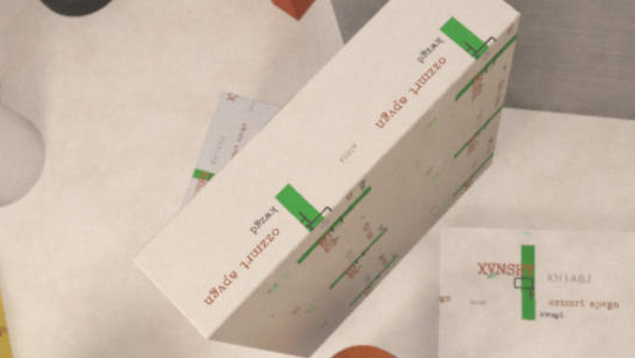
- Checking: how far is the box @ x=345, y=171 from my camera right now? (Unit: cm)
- 37.1 cm
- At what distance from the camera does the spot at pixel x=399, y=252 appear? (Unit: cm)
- 59.7 cm
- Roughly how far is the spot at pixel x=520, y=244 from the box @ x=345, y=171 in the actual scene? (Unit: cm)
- 26.9 cm
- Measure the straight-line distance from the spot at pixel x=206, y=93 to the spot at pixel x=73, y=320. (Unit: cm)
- 20.5 cm
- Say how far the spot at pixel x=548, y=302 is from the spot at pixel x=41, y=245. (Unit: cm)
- 39.4 cm
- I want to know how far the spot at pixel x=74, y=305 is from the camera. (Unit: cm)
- 66.3 cm
